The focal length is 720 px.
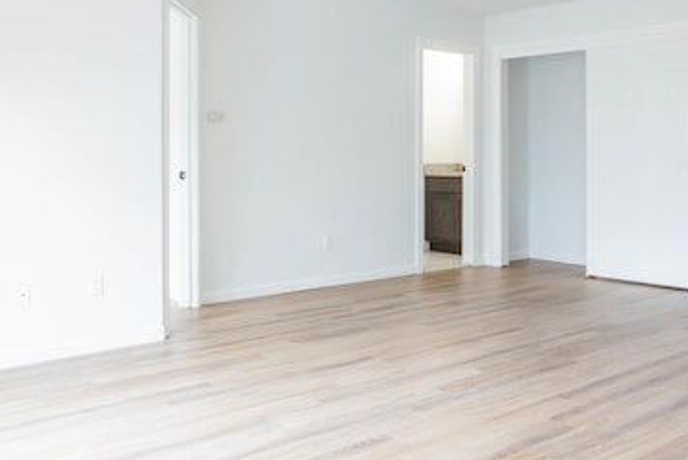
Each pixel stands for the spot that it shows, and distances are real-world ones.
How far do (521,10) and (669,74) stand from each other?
1.62 meters

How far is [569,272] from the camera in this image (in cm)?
731

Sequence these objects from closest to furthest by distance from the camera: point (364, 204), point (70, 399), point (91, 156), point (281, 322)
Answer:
point (70, 399) → point (91, 156) → point (281, 322) → point (364, 204)

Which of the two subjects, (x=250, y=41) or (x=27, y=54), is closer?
(x=27, y=54)

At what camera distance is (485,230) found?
25.3ft

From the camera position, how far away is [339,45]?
6305mm

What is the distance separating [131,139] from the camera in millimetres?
4350

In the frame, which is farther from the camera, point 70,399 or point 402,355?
point 402,355

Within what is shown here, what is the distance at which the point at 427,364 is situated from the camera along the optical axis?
13.3 feet

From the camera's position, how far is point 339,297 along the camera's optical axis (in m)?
5.93

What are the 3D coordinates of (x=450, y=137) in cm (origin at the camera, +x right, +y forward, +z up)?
(137, 926, 119)

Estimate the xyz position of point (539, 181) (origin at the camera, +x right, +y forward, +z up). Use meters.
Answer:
(2.17, 8.10, 0.55)

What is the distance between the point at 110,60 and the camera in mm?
4234

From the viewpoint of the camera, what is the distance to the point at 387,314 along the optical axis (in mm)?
5321

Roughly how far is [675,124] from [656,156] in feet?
1.09

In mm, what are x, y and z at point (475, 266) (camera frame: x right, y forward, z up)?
(1365, 7616, -367)

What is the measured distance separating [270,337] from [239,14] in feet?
8.60

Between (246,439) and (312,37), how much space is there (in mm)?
4000

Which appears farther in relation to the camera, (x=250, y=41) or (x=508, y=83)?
(x=508, y=83)

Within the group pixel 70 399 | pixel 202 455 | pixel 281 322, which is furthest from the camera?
pixel 281 322

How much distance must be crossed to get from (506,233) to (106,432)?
215 inches

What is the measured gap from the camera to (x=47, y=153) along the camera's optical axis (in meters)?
4.03

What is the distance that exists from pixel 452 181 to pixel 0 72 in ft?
17.9
